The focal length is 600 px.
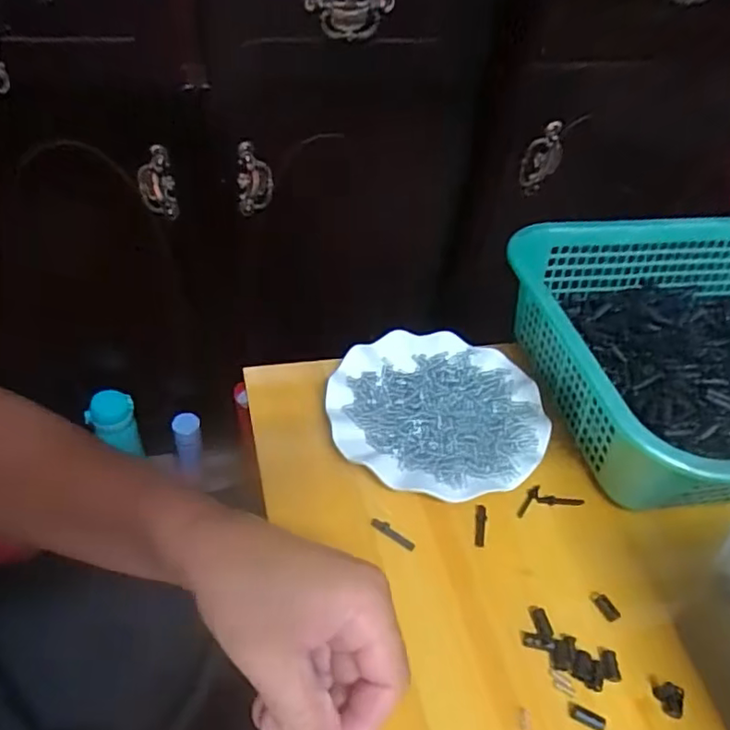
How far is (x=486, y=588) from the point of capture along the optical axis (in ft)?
1.362

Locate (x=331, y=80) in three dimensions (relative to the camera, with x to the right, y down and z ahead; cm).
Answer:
(-3.9, -30.5, 68.4)

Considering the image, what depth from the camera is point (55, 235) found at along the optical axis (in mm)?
772

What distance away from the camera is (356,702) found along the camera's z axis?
0.256 metres

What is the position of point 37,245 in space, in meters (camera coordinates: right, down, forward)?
(-0.435, -0.155, 0.780)

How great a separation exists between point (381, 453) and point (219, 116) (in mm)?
430

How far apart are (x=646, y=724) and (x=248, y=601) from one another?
280mm

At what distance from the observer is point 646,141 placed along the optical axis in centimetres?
78.0

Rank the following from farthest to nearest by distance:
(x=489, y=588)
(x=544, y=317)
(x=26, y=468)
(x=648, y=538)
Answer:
(x=544, y=317) > (x=648, y=538) > (x=489, y=588) > (x=26, y=468)

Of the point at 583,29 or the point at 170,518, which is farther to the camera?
the point at 583,29

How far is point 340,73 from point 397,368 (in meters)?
0.347

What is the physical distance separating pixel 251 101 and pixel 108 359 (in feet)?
1.487

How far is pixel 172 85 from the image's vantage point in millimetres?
621

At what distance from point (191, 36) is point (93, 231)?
0.945 feet

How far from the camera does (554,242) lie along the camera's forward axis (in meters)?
0.591

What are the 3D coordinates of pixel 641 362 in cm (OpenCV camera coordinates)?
(23.2, 0.1, 52.4)

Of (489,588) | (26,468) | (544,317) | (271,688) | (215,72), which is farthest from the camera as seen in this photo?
(215,72)

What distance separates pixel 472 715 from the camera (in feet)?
1.154

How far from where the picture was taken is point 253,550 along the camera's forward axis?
261 mm

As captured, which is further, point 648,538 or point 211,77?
point 211,77

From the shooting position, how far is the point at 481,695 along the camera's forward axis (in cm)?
36.2

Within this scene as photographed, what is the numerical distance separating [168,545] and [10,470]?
0.119 metres

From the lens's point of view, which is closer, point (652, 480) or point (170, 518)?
point (170, 518)
